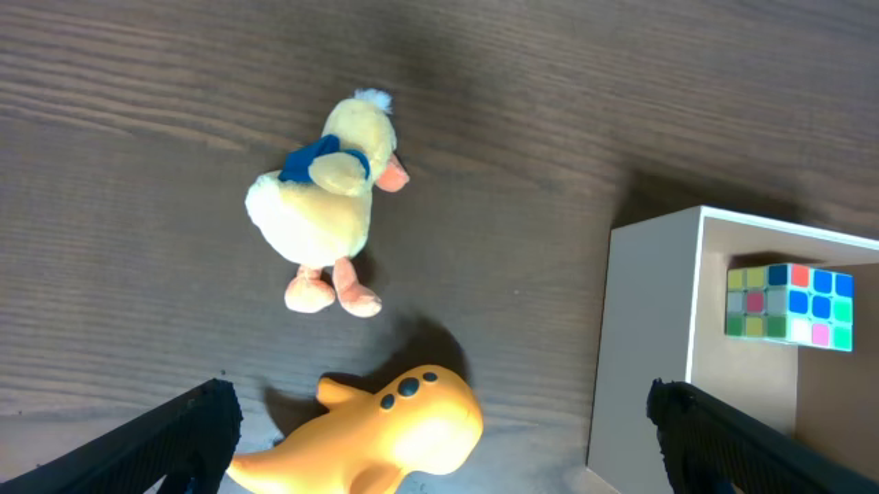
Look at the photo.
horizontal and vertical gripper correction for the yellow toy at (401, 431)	Left by 2.3 cm, down by 13.7 cm.
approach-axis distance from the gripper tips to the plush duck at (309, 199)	17.7 cm.
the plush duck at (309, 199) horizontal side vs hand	Left.
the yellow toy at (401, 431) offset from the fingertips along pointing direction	11.4 cm.
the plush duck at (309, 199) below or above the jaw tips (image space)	Above.
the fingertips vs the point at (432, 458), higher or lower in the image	Higher.
